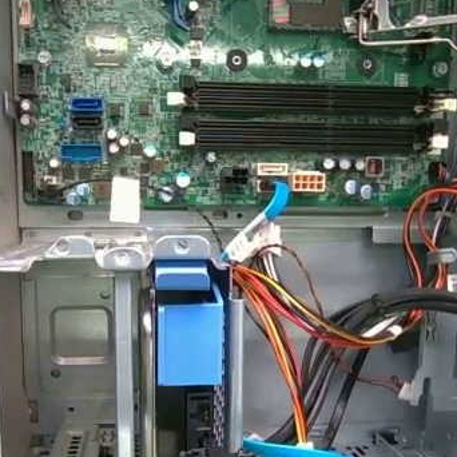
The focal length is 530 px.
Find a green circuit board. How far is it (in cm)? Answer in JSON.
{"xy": [100, 38], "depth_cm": 29.3}
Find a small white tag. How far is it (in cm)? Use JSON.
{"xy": [123, 186], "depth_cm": 25.6}
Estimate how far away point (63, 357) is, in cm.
33.0
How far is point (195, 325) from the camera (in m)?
0.171
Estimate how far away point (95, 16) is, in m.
0.292
